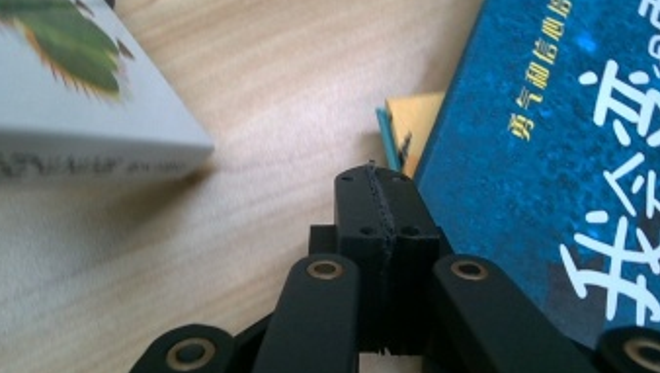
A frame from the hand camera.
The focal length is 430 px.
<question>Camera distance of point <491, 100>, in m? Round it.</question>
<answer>0.13 m</answer>
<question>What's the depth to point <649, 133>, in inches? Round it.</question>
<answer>5 in</answer>
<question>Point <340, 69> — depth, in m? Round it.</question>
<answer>0.15 m</answer>
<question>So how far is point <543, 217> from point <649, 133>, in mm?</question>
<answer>49 mm</answer>
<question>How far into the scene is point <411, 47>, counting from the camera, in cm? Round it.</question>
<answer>15 cm</answer>
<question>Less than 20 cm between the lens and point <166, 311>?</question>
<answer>Yes</answer>
